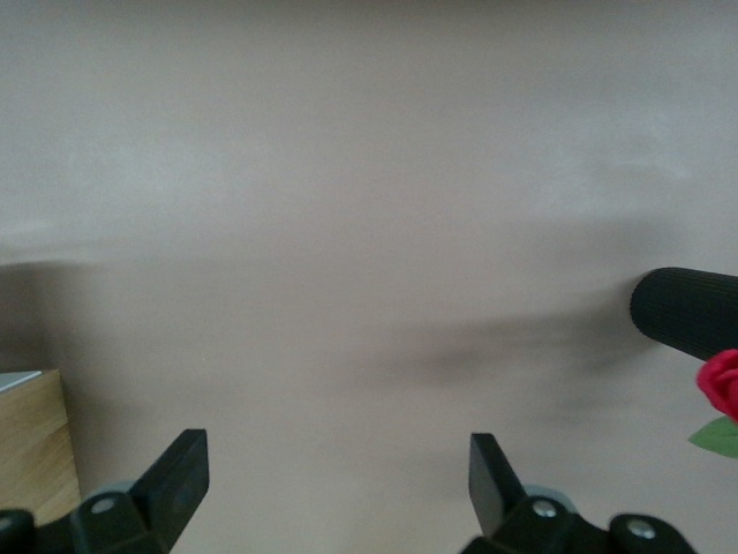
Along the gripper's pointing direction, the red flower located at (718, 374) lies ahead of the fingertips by 128 mm.
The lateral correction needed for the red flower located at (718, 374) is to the right.
